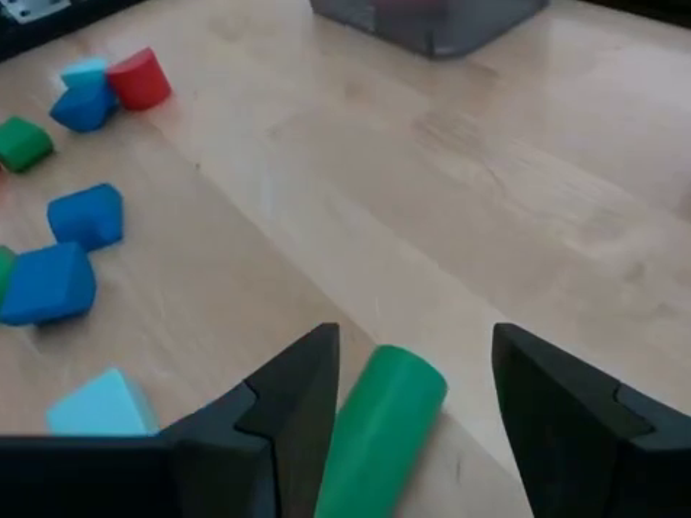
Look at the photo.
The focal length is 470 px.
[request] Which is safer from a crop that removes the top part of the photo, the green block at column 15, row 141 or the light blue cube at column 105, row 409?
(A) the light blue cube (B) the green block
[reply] (A) the light blue cube
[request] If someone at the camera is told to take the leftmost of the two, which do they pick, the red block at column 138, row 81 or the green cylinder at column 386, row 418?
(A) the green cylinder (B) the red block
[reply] (B) the red block
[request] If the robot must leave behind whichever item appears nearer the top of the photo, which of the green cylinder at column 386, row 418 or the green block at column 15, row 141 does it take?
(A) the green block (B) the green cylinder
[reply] (B) the green cylinder
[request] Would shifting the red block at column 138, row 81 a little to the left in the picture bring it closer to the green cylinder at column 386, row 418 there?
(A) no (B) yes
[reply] (A) no
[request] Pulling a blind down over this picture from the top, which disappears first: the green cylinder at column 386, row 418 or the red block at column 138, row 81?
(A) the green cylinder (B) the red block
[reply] (B) the red block
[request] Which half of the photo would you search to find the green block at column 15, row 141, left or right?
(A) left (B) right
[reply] (A) left
